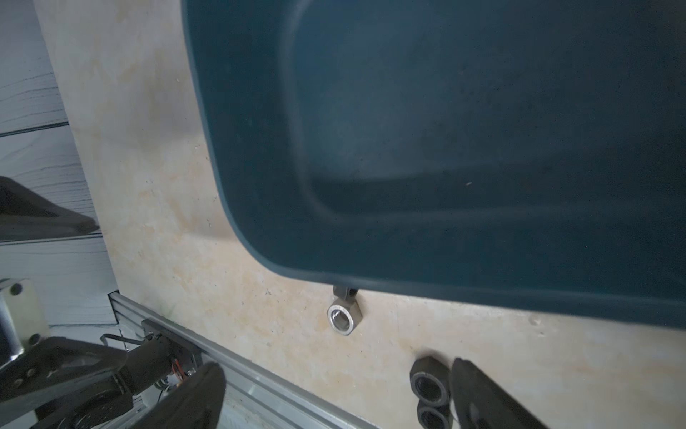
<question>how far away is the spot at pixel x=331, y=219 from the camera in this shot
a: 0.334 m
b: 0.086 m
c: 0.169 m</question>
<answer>c</answer>
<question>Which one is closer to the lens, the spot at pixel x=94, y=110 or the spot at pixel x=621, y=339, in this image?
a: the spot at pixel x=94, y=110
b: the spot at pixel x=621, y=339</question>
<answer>b</answer>
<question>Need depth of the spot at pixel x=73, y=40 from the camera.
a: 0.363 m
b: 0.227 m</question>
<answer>a</answer>
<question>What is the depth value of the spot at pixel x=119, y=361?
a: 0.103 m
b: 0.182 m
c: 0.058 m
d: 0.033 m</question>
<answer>b</answer>
